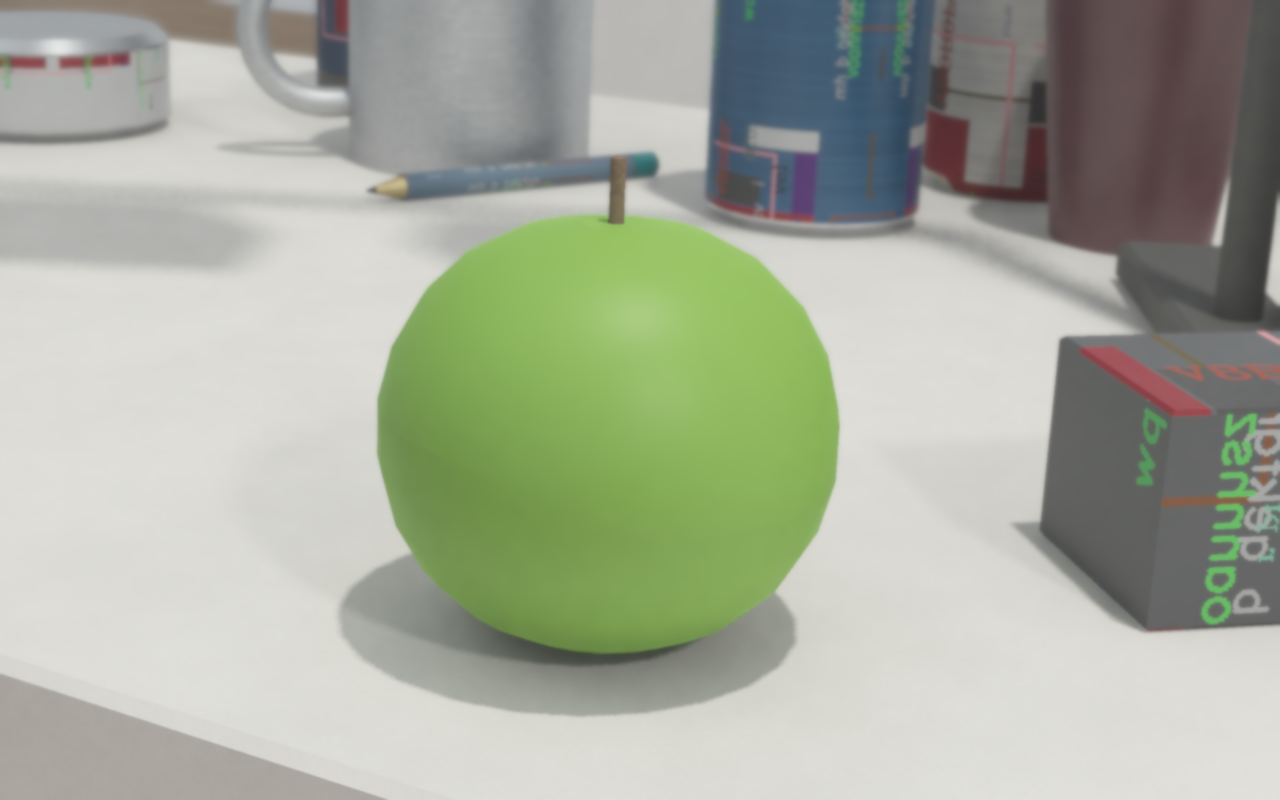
Determine whether the pen seen at <513, 176> or pixel <288, 417> is closer to the camera. Answer in a sentence.
=> Comparing how far the pen seen at <513, 176> and pixel <288, 417> are from the camera, the nearer is pixel <288, 417>.
what depth is pixel <369, 76> at
Answer in inches. Answer in a sentence.
=> Along the camera's viewing axis, pixel <369, 76> is 26.8 inches out.
As seen in the photo, which lies farther from the camera: pixel <665, 327> or pixel <1089, 569>? Answer in a sentence.
=> As for pixel <665, 327> and pixel <1089, 569>, the farther away is pixel <1089, 569>.
How far away from the viewer does pixel <743, 38> sit? Answer in inches. Answer in a sentence.
=> Pixel <743, 38> sits 24.0 inches from the camera.
